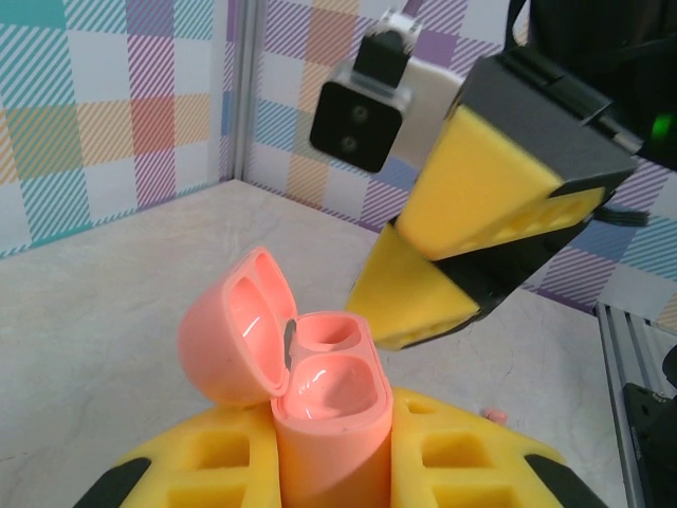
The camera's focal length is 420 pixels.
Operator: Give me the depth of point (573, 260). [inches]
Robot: 26.8 in
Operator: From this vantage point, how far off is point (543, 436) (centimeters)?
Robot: 41.3 cm
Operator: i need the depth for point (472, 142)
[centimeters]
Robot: 10.9 cm
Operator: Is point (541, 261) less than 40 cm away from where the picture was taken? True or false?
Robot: True
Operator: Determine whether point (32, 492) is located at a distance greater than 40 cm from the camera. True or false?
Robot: False
